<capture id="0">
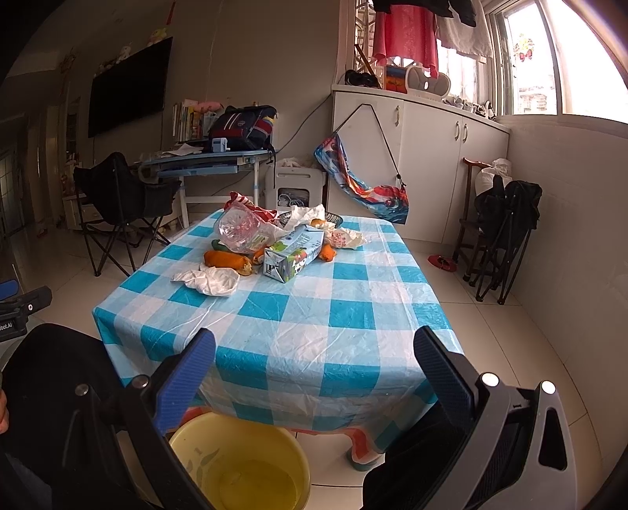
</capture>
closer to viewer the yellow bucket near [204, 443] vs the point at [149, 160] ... The yellow bucket near [204, 443]
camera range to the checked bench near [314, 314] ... 11.3 inches
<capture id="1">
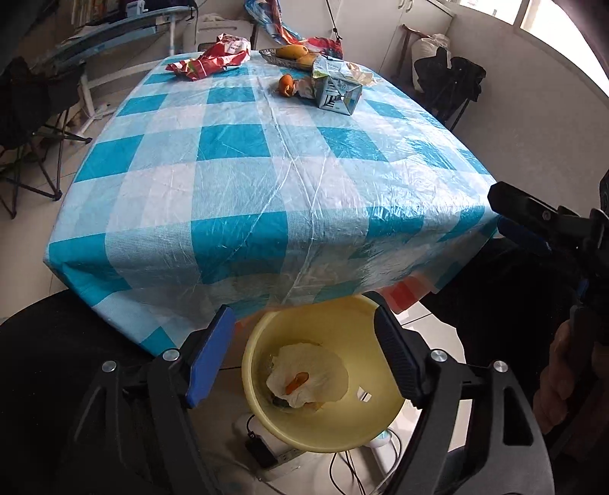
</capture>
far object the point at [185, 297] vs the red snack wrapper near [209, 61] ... The red snack wrapper near [209, 61]
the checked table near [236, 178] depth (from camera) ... 5.6 inches
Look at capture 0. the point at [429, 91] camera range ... 48.9 inches
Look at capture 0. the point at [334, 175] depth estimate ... 51.0 inches
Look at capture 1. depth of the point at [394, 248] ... 7.3 inches
